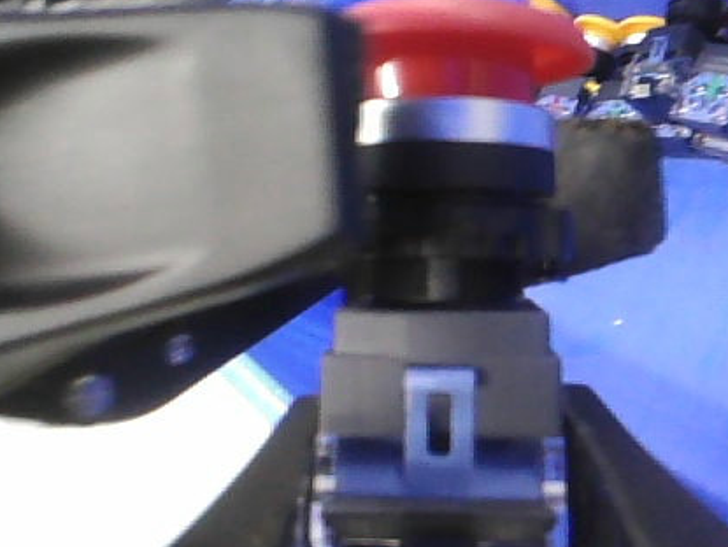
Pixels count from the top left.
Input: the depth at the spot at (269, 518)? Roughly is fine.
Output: Around 0.08 m.
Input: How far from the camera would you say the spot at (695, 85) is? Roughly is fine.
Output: Around 0.39 m.
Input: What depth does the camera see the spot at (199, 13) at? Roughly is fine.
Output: Around 0.08 m.
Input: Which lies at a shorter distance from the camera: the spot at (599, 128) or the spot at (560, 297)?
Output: The spot at (599, 128).
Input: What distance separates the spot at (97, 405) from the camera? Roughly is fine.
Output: Around 0.12 m.
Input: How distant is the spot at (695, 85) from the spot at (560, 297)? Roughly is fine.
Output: Around 0.14 m.
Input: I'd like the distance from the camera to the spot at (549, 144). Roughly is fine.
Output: Around 0.11 m.
